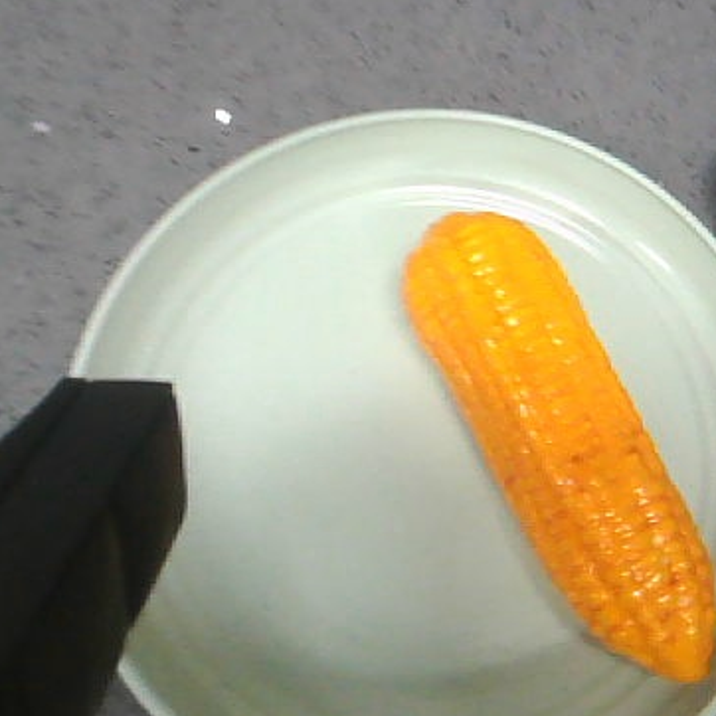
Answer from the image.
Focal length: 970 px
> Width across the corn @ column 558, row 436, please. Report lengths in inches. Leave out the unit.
1.7
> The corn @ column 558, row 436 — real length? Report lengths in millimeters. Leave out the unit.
134
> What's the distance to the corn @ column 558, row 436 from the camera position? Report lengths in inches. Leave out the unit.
9.8
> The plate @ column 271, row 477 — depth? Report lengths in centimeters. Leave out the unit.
26.6
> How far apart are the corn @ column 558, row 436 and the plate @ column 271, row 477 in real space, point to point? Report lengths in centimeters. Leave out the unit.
8.1
